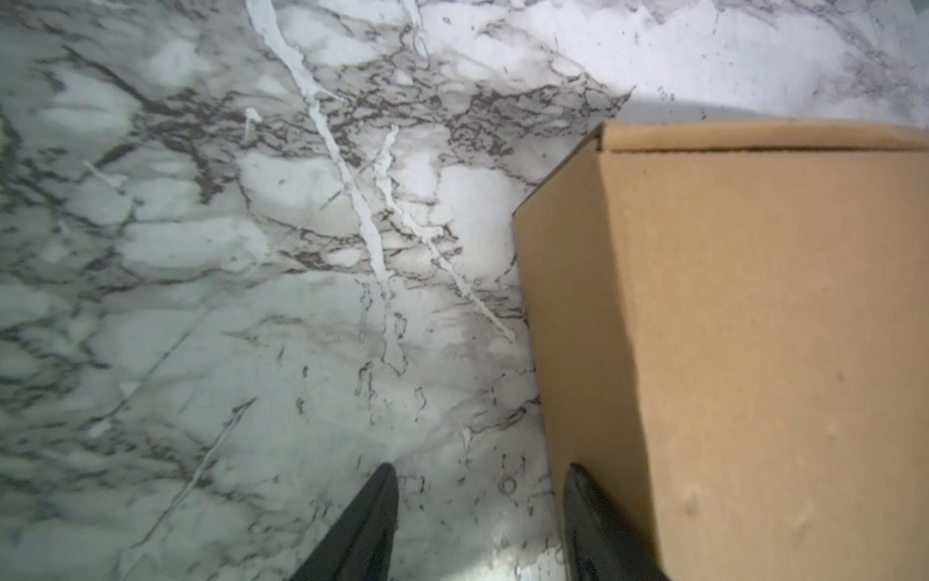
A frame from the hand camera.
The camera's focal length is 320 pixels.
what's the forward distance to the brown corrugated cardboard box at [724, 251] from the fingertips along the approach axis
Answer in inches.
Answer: 0.4 in
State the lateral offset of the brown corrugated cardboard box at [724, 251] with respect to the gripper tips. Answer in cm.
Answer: Right: 5.9 cm
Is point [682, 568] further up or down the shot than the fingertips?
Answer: Down
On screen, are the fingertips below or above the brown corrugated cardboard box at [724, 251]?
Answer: Below
